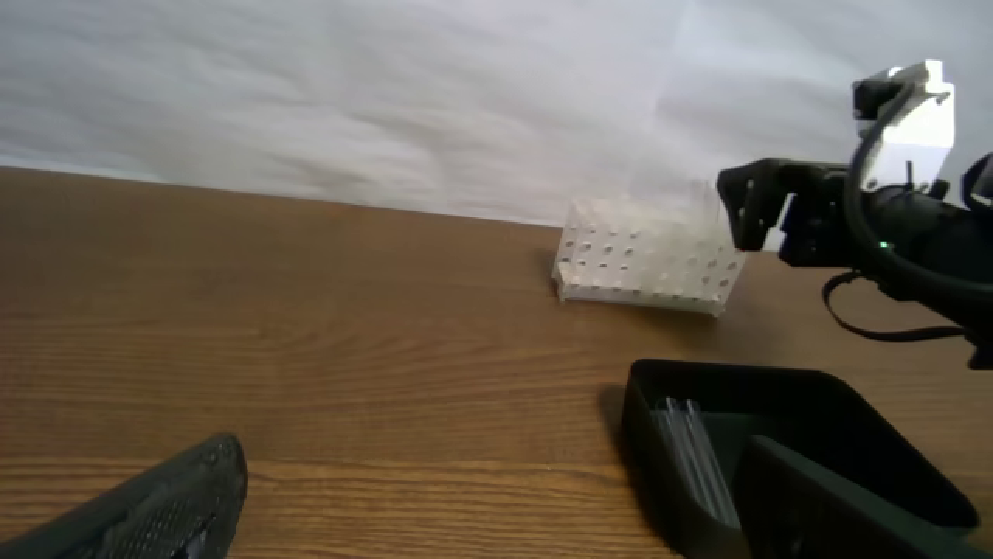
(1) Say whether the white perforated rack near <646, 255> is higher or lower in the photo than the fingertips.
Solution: higher
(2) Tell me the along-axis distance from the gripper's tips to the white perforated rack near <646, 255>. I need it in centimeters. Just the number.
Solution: 38.9
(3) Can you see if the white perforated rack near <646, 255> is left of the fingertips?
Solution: no
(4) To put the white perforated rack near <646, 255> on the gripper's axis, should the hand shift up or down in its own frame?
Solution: down
